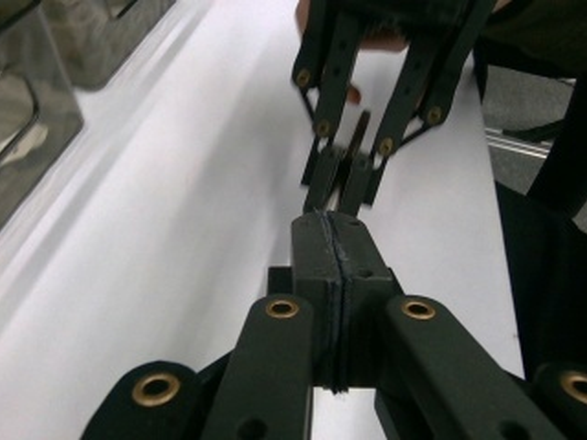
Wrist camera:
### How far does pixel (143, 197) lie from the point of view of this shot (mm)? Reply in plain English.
Pixel (143, 197) is at a depth of 221 mm.

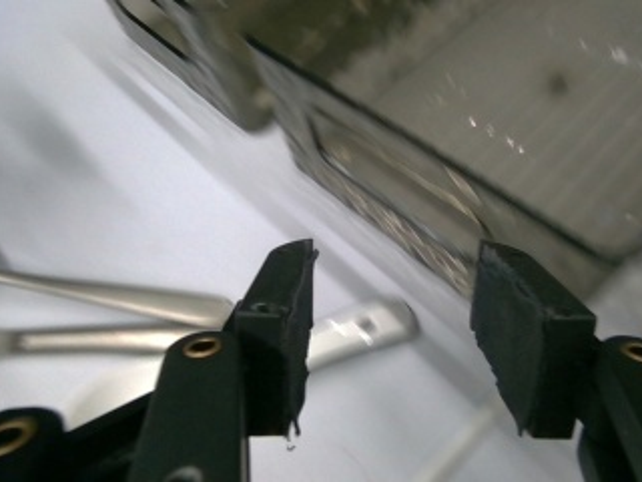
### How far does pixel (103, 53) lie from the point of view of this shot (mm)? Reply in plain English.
Pixel (103, 53) is at a depth of 312 mm.

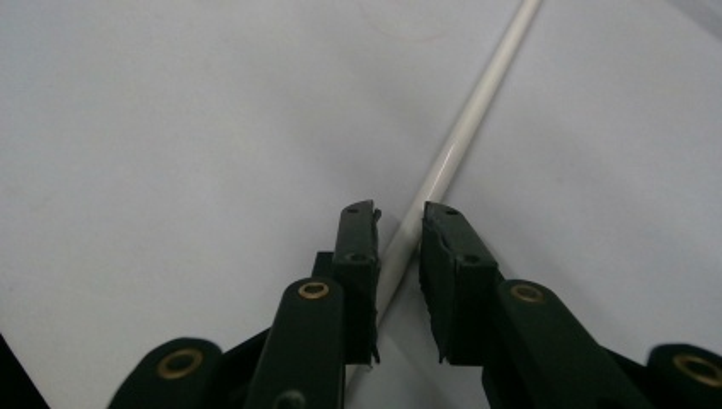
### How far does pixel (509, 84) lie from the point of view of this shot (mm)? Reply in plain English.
Pixel (509, 84) is at a depth of 127 mm.

